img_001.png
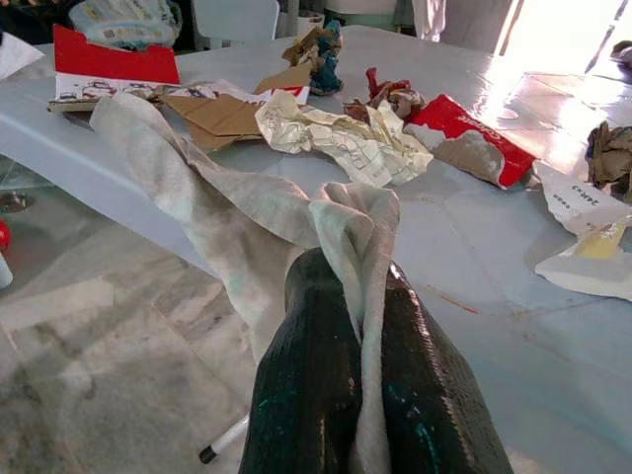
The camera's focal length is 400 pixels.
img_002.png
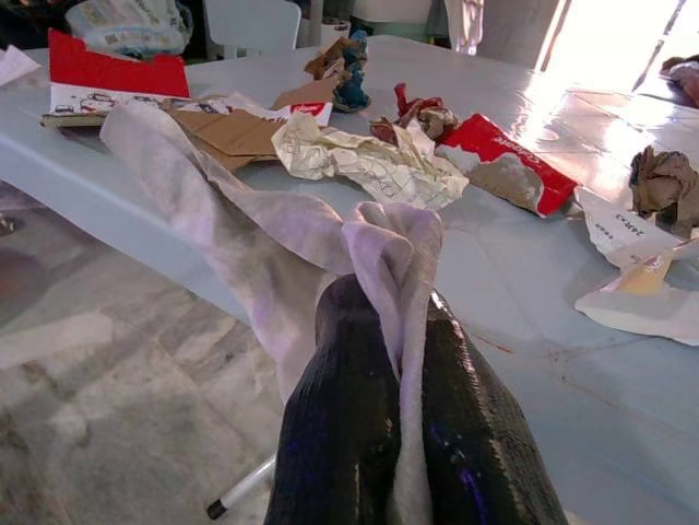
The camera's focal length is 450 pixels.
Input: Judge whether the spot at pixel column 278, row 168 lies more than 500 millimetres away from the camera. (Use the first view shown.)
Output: no
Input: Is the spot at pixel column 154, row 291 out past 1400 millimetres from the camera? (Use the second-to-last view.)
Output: no
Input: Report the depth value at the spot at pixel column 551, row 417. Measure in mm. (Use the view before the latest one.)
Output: It's 173 millimetres away.
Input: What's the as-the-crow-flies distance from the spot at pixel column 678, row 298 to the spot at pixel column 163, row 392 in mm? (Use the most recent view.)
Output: Looks like 974 millimetres.
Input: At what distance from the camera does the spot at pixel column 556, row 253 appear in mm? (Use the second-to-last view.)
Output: 255 millimetres, roughly.
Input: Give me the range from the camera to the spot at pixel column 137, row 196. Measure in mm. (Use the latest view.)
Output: About 276 millimetres from the camera.
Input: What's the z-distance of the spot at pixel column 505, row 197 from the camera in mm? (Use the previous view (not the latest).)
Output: 307 millimetres.
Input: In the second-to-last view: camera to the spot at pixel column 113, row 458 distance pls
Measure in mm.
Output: 802 millimetres, roughly.
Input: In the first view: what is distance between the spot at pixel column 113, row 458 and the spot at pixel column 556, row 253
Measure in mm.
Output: Around 900 millimetres, point to point.
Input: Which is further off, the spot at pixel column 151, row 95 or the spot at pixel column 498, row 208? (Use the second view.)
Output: The spot at pixel column 151, row 95.
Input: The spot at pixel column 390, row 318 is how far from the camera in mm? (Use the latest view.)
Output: Somewhere near 68 millimetres.
